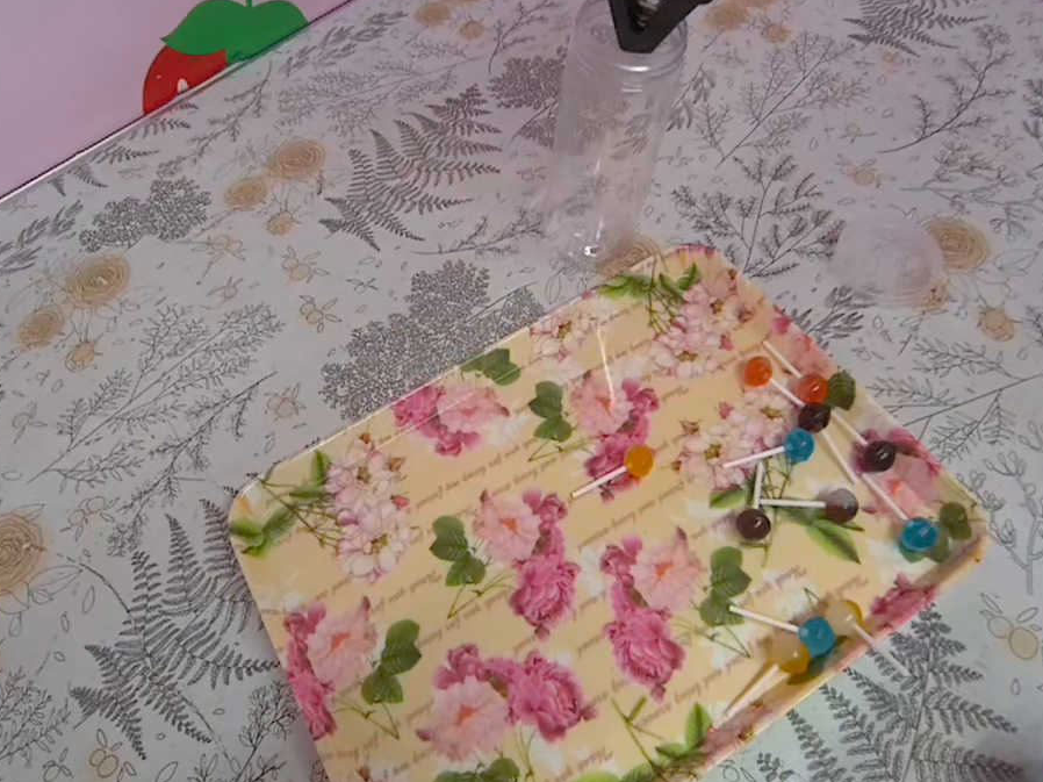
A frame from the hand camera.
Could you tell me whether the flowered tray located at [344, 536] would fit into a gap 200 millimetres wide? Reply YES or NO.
NO.
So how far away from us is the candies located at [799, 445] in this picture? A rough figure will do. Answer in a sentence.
It's roughly 366 millimetres from the lens.
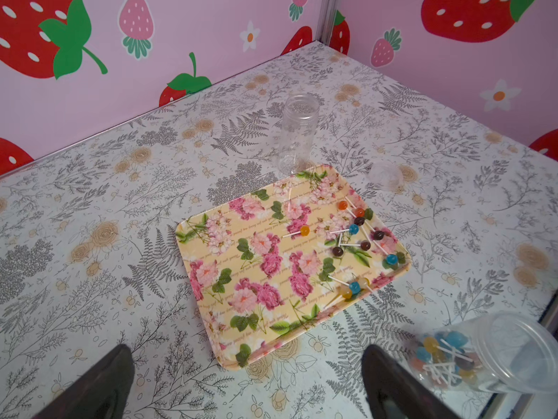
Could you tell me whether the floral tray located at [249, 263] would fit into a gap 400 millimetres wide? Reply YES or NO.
YES.
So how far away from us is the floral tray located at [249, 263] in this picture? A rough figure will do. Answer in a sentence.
It's roughly 342 millimetres from the lens.
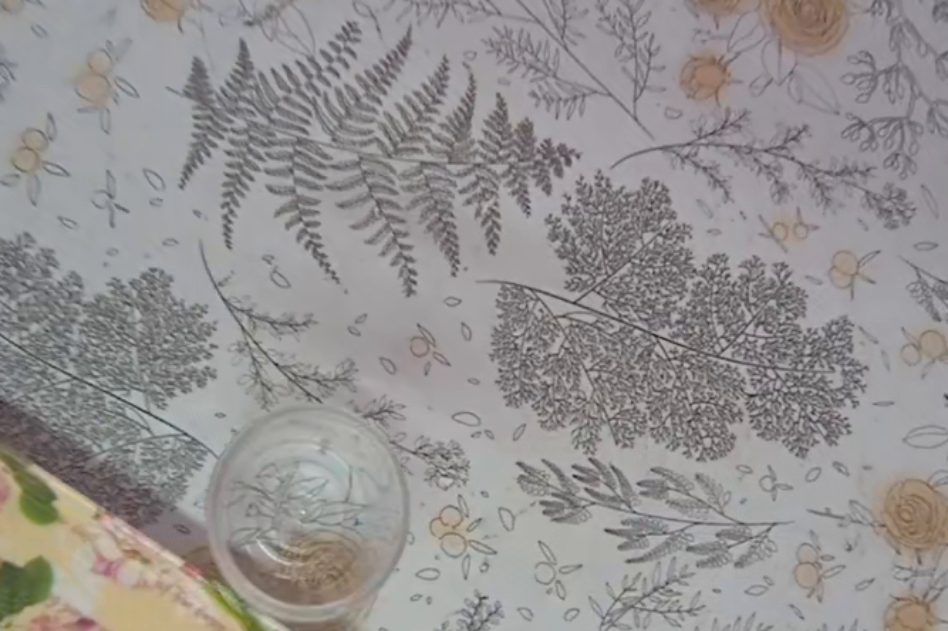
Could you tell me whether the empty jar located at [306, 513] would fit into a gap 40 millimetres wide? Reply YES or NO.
NO.
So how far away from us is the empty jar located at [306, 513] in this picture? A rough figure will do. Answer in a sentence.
It's roughly 365 millimetres from the lens.
